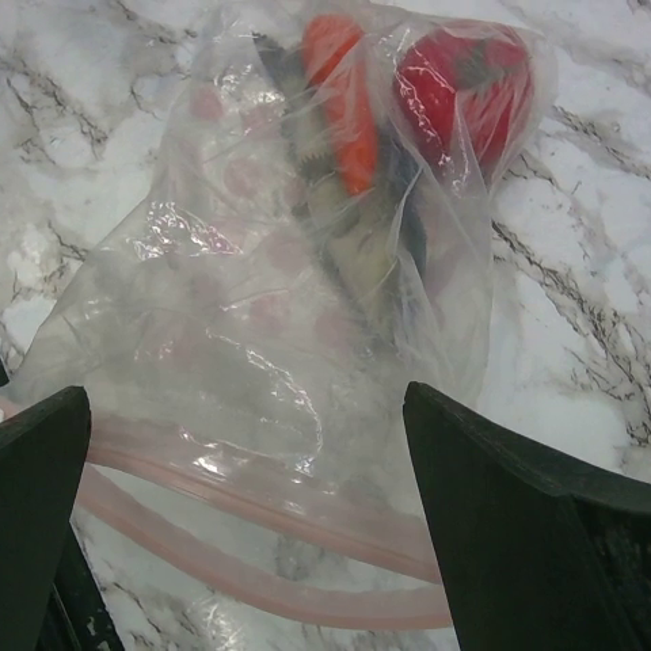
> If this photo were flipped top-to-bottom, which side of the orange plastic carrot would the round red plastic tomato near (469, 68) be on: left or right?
right
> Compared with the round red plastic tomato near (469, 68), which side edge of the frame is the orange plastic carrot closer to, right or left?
left
